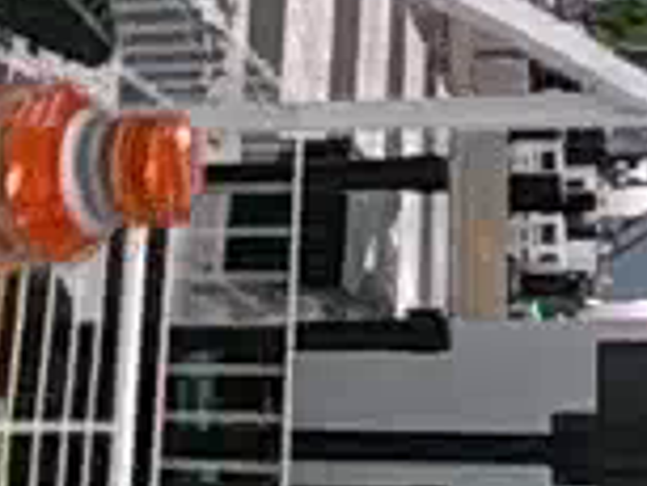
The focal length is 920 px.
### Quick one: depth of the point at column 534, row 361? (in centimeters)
211.8 cm.

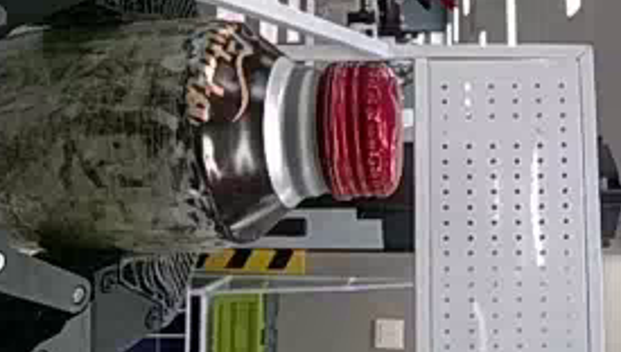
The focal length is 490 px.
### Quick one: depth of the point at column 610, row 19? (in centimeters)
304.6 cm.

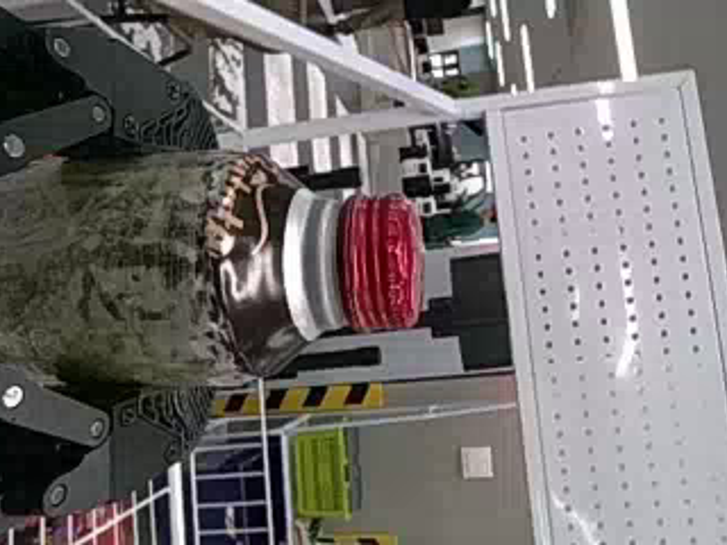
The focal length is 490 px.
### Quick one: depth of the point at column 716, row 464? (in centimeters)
39.8 cm.

